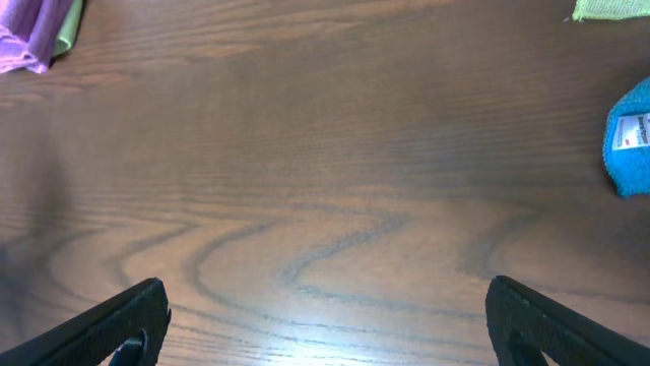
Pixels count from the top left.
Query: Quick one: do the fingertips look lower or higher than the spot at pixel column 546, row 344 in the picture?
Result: higher
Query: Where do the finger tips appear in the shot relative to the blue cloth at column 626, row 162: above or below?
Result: below
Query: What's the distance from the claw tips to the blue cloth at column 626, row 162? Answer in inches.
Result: ~8.8 in
